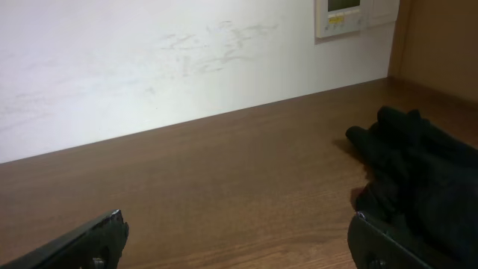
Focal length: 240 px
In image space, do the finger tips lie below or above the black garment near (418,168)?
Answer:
below
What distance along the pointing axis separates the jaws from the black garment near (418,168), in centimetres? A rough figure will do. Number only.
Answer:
18
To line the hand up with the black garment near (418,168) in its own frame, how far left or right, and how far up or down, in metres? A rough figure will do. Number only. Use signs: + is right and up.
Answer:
0.22, -0.09
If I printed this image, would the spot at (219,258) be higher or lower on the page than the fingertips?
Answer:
lower
